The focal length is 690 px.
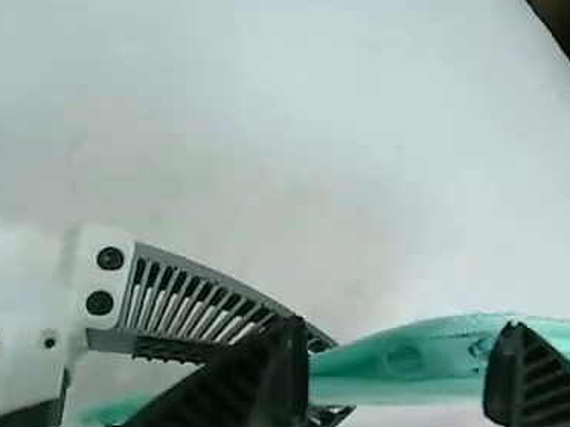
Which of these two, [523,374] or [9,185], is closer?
[523,374]

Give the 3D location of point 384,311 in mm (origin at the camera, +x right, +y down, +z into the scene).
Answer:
(56, 55, 386)

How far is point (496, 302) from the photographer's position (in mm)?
408

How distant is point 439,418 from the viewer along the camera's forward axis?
36.8cm

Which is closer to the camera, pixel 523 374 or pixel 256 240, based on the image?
pixel 523 374

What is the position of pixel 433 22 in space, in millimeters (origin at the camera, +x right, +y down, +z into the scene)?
(105, -136, 487)

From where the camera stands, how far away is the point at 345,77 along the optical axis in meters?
0.445

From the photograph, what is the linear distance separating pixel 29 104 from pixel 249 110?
12.0cm

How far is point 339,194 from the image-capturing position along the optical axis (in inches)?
16.11

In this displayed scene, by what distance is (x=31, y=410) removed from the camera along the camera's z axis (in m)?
0.156

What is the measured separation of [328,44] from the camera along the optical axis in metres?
0.452

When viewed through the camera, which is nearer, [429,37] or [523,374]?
[523,374]

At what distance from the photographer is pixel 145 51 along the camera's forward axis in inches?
16.24

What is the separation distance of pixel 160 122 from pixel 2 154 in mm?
84

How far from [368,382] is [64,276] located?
0.079 metres

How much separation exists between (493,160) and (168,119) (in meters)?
0.211

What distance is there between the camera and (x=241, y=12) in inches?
17.45
